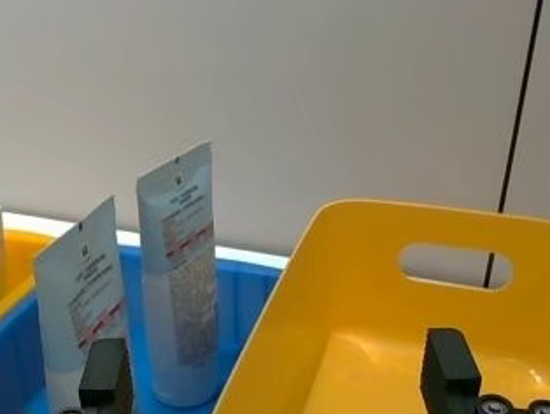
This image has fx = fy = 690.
depth at point <419, 4> = 0.553 metres
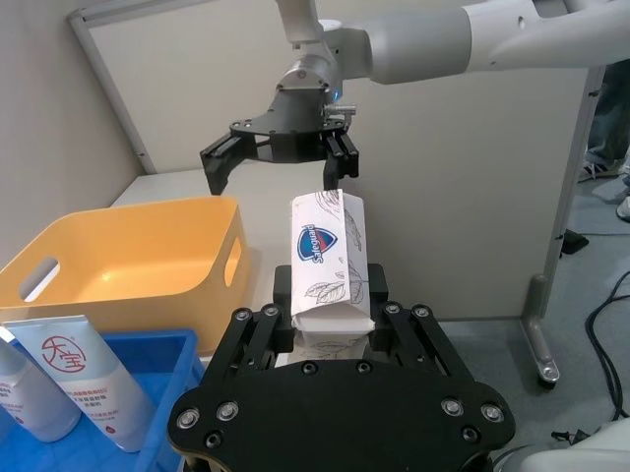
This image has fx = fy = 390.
depth at point <613, 179> = 1.927 metres
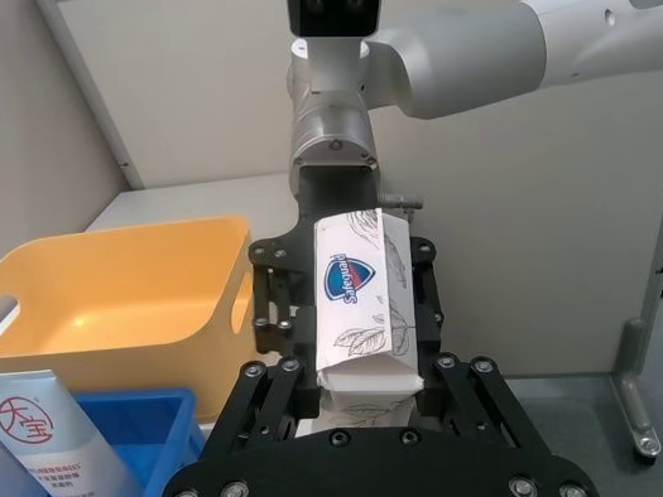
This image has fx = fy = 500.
depth at point <461, 263> = 0.987 metres
